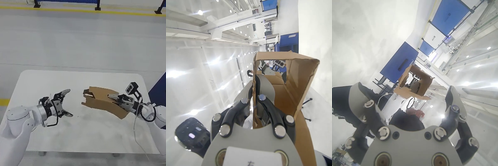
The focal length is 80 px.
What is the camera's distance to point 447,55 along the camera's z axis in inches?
262.09

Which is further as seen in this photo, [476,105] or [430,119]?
[430,119]

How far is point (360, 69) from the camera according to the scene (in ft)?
1.21

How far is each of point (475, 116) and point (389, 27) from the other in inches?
271.52

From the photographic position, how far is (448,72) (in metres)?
6.94

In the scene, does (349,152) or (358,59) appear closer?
(349,152)

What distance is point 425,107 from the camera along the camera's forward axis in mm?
7286

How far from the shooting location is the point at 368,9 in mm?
200

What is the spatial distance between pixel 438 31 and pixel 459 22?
3.523 ft

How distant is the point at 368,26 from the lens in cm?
24.2

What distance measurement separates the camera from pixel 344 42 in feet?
0.68

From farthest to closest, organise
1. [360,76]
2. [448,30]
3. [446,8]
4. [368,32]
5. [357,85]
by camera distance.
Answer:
[448,30] → [446,8] → [360,76] → [368,32] → [357,85]

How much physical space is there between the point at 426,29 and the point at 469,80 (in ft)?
13.83

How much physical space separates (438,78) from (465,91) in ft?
7.47

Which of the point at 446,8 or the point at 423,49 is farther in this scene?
the point at 423,49

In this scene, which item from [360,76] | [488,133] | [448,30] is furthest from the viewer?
[488,133]

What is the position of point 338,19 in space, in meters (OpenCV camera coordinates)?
(-0.179, -0.151, 0.151)

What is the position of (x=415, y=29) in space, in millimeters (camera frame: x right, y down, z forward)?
(10, -1952, 2735)

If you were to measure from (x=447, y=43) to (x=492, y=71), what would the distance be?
3.54 metres

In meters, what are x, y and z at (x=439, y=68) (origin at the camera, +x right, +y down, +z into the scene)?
(2.167, -1.314, 6.864)

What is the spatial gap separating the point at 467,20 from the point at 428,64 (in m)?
3.55

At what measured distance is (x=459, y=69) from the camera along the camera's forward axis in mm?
6080

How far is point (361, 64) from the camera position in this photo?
35.5 centimetres
